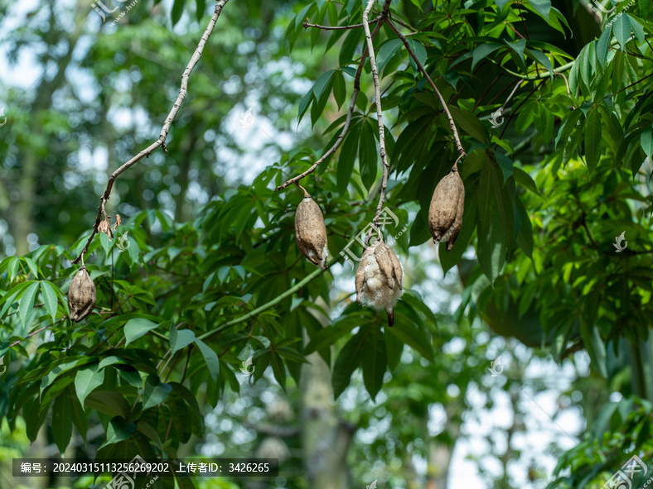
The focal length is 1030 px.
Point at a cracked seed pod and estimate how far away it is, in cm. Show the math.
Pixel: (379, 279)
Edge pixels: (379, 237), (389, 326)
Apparent size = sqrt((389 - 379)**2 + (326 - 237)**2) = 90 px
Actual size ~ 12.5 cm
Depth = focal length * actual size / apparent size = 1030 * 12.5 / 90 = 143.1 cm
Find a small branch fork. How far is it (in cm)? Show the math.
Pixel: (434, 89)
Edge pixels: (388, 18), (464, 155)
Apparent size = sqrt((464 - 388)**2 + (155 - 18)**2) = 157 px
Actual size ~ 23.6 cm
Depth = focal length * actual size / apparent size = 1030 * 23.6 / 157 = 154.8 cm
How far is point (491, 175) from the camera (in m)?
1.892
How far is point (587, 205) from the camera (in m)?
2.656
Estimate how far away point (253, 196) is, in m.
2.490
